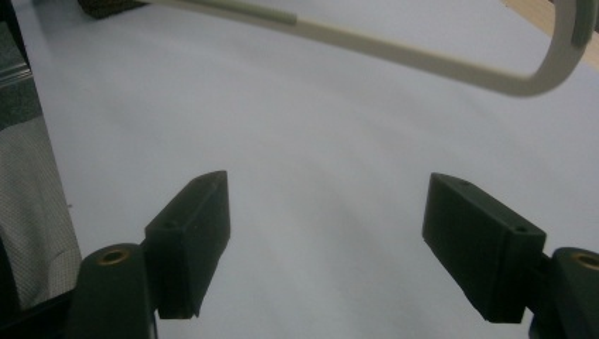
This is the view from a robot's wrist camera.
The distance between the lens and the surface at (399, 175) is 25.1cm.
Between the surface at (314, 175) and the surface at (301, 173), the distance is 1.1cm.
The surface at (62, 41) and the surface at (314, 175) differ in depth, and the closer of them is the surface at (314, 175).
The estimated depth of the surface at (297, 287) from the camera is 20.7cm.
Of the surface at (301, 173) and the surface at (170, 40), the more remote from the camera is the surface at (170, 40).
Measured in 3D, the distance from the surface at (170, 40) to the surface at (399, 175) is 26.4cm.
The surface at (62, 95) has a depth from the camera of 27.7cm.
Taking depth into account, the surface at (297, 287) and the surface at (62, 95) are 26.9cm apart.
